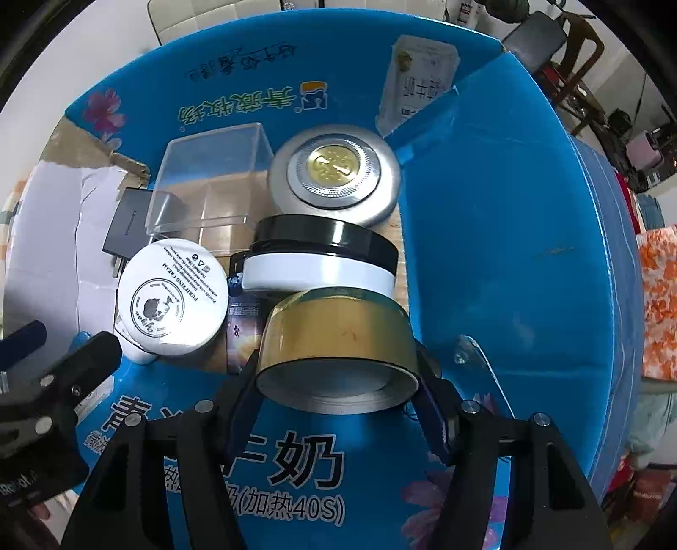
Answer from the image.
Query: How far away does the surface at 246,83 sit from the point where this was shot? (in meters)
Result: 0.120 meters
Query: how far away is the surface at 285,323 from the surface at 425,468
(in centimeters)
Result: 9.0 centimeters
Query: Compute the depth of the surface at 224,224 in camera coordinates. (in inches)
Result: 4.4 inches
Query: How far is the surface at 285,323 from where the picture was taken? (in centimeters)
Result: 8.9 centimeters
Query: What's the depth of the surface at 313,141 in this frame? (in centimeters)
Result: 12.1 centimeters
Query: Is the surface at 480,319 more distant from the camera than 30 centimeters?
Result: no
